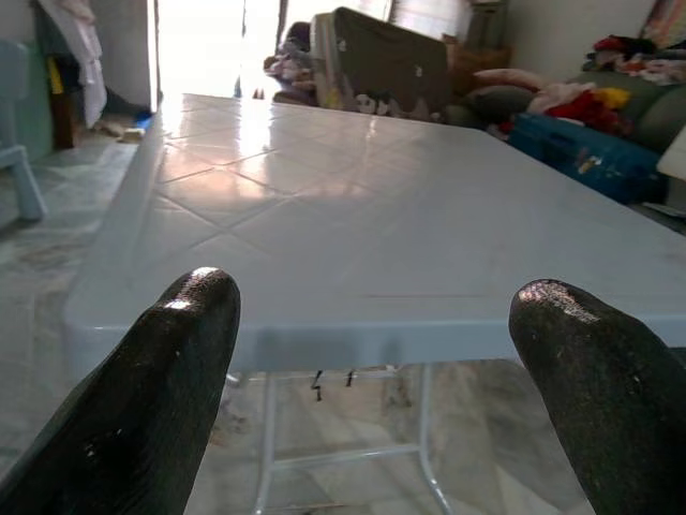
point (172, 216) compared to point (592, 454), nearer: Point (592, 454)
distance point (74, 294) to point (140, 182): 20.1cm
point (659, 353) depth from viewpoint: 6.8cm
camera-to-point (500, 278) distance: 39.2cm
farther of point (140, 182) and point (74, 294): Point (140, 182)
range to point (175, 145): 57.0cm
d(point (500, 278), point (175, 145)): 43.5cm
